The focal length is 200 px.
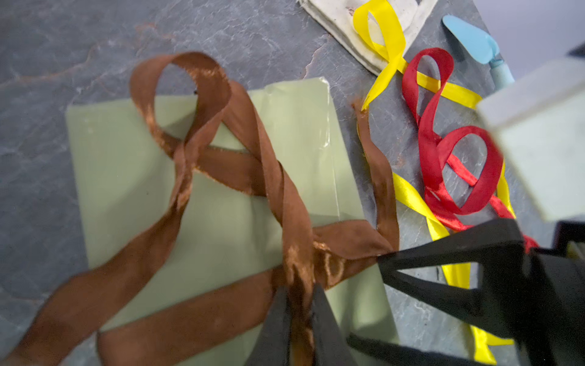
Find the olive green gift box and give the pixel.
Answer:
[221,218]

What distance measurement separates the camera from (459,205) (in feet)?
0.793

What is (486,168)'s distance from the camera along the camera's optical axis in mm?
255

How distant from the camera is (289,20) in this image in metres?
0.207

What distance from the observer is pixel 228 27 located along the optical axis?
0.184 metres

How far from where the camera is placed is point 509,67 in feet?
1.126

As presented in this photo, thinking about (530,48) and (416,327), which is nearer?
(416,327)

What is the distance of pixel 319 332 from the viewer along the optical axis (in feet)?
0.218

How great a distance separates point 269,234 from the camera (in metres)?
0.131

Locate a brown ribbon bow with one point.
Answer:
(285,196)

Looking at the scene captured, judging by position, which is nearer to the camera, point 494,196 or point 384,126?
point 384,126

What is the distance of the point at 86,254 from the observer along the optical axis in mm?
126

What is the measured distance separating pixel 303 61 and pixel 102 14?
0.527 ft

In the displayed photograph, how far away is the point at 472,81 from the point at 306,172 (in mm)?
317

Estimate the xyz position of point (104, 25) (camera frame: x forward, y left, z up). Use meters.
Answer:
(0.152, 0.141, 0.108)

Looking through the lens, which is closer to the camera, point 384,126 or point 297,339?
point 297,339

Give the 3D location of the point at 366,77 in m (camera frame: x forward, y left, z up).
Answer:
(0.228, -0.079, 0.106)

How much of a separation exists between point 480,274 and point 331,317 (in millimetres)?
78
